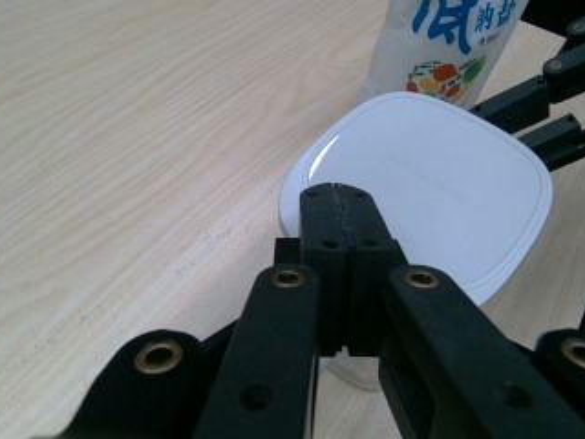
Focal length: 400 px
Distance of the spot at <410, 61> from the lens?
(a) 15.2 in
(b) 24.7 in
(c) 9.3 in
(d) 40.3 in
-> (c) 9.3 in
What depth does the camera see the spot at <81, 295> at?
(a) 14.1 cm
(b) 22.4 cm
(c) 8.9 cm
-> (b) 22.4 cm
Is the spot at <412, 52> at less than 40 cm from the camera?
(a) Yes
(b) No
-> (a) Yes
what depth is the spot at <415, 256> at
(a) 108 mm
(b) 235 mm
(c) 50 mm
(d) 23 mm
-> (a) 108 mm
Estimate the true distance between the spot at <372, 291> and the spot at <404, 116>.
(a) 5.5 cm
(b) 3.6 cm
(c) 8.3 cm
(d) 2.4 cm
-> (c) 8.3 cm
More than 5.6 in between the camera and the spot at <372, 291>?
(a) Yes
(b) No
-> (b) No
